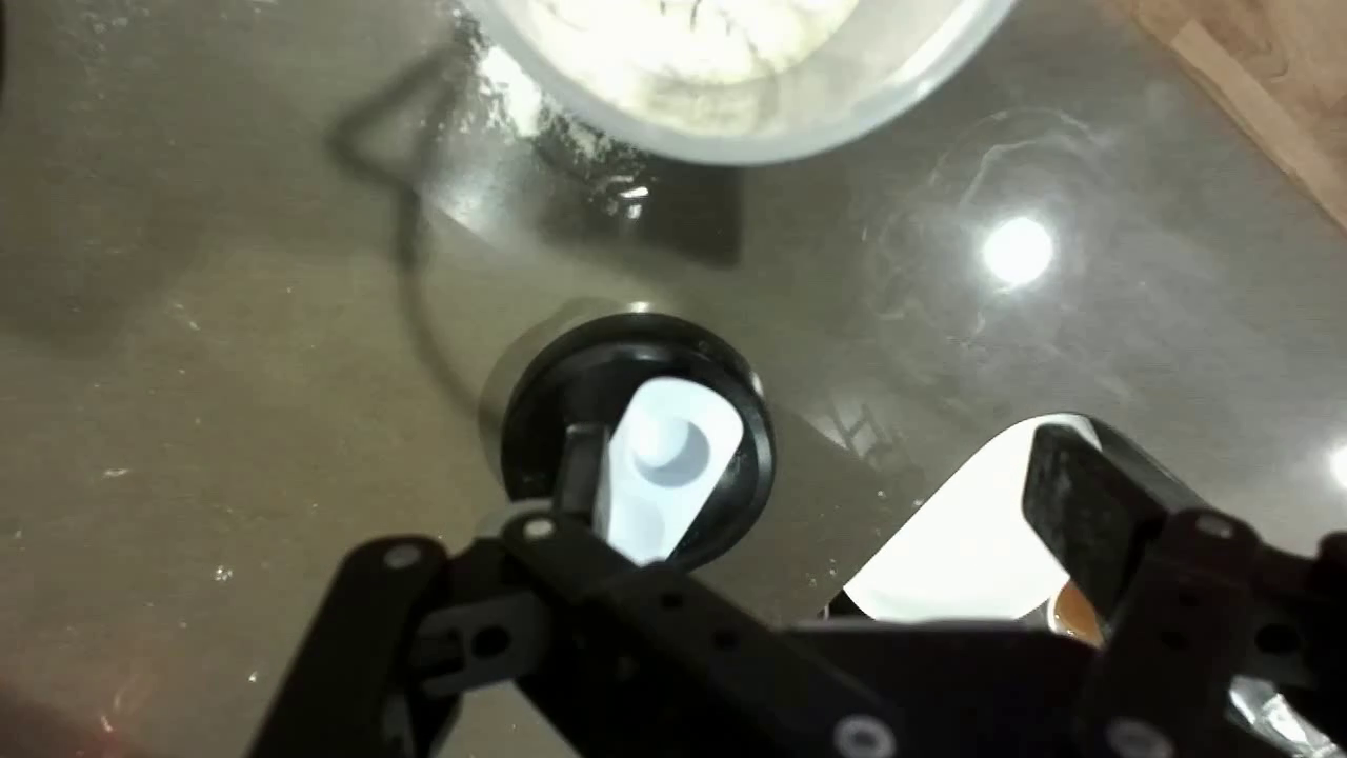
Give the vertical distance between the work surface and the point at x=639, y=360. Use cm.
Its height is 2.5 centimetres.

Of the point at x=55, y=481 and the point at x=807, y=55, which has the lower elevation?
It's the point at x=55, y=481.

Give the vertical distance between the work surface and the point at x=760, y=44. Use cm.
It's 5.1 centimetres up.

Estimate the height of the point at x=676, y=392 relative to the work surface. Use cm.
Its height is 4.3 centimetres.

